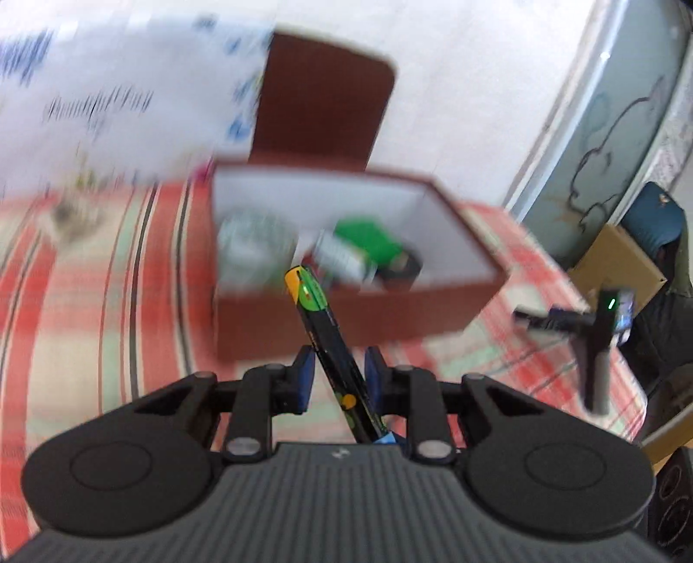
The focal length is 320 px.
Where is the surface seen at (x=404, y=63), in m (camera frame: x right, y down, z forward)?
(0.110, -0.356, 0.440)

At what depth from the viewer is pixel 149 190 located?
1.268ft

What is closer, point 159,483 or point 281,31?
point 159,483

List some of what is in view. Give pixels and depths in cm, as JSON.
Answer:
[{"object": "brown chair", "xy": [320, 100], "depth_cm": 42.8}]

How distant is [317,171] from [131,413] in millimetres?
323

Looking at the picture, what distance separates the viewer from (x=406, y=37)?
40.5cm

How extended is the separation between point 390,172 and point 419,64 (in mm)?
251

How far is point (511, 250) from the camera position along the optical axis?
1.844 feet

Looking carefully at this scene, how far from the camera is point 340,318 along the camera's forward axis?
0.247 metres

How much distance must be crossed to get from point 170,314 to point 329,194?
0.222 meters

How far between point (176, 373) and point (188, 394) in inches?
7.10

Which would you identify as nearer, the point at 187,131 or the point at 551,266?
the point at 187,131

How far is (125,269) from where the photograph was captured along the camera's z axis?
0.937 ft

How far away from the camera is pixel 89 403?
0.611ft

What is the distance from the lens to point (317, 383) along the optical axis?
27.3 centimetres

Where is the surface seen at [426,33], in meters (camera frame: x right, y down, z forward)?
(0.146, -0.405, 0.406)

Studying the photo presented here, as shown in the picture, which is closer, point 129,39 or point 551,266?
point 129,39

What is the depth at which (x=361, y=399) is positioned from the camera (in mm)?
129
